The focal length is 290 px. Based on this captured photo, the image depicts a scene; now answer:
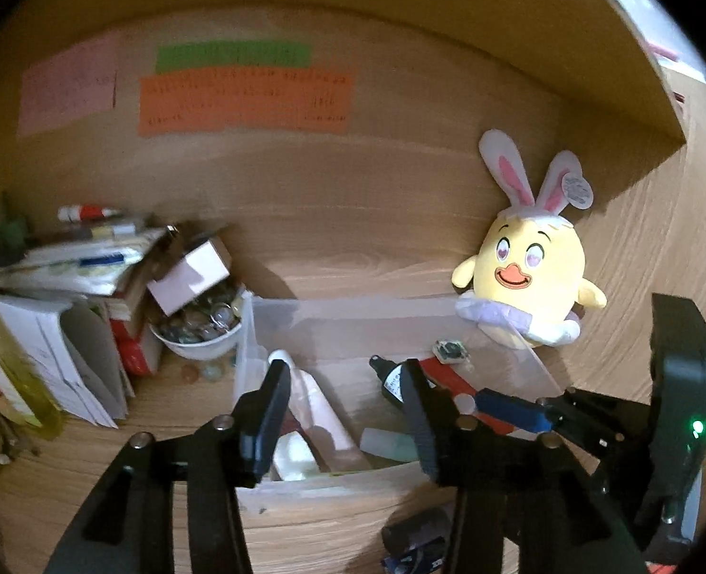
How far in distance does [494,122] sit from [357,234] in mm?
231

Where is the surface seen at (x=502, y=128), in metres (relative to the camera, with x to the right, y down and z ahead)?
(0.194, -0.205, 0.300)

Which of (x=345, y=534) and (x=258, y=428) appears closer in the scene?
(x=258, y=428)

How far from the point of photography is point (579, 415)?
126 mm

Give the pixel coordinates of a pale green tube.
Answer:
[389, 444]

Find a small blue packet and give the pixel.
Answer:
(414, 563)

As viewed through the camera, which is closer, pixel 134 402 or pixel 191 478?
pixel 191 478

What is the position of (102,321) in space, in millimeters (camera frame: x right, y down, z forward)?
(-198, 26, 167)

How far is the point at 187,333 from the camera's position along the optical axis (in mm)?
220

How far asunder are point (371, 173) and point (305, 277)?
142mm

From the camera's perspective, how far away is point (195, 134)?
0.217m

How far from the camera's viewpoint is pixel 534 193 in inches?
14.40

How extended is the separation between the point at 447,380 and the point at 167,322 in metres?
0.276

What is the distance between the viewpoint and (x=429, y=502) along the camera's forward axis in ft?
0.587

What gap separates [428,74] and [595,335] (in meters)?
0.388

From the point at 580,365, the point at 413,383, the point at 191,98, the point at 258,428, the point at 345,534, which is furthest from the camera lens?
the point at 580,365

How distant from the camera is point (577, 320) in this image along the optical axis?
286mm

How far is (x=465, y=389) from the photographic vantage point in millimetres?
262

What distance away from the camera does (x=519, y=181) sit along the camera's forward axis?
0.309m
